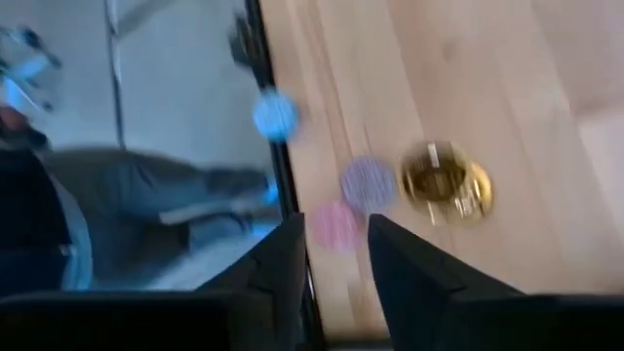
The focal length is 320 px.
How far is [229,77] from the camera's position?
1.683 m

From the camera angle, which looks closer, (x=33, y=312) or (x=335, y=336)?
(x=33, y=312)

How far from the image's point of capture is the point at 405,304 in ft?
0.252

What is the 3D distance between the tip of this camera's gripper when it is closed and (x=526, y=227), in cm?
30.7

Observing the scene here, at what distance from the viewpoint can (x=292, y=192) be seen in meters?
0.465

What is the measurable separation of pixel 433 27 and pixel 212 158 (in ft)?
4.843

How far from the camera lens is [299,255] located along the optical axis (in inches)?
3.36

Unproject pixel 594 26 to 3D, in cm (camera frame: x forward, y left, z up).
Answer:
(31.2, -28.1, 14.6)

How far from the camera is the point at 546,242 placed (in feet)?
1.042

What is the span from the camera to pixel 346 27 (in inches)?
17.43

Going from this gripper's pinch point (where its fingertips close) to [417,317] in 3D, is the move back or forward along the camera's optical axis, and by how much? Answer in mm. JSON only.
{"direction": "back", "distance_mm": 39}

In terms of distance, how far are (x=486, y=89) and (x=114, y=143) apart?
2.361 metres

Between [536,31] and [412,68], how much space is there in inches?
5.12

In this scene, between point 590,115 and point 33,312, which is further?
point 590,115

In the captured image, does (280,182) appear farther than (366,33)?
Yes

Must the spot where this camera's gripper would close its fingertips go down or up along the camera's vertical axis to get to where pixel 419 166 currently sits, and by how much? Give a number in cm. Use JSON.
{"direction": "up", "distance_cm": 2.7}

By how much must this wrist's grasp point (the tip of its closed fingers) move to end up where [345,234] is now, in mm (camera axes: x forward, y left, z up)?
(271, -31, -54)

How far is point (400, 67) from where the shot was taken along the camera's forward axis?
0.402 metres

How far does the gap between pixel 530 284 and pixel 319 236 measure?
0.229 metres

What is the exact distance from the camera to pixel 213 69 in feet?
5.731

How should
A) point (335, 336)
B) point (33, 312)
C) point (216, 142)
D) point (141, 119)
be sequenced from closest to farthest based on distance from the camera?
point (33, 312) → point (335, 336) → point (216, 142) → point (141, 119)

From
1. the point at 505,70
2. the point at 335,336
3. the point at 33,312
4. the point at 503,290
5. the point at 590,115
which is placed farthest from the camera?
the point at 335,336

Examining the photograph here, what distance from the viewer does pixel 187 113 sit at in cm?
181.3

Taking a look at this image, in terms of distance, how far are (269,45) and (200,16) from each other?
1.617 metres

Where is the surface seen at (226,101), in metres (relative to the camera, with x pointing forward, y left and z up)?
(1.674, 0.446, 0.380)

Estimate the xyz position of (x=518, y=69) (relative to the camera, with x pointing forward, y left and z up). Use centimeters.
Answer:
(34.1, -22.5, 11.3)

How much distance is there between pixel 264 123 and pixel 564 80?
348 millimetres
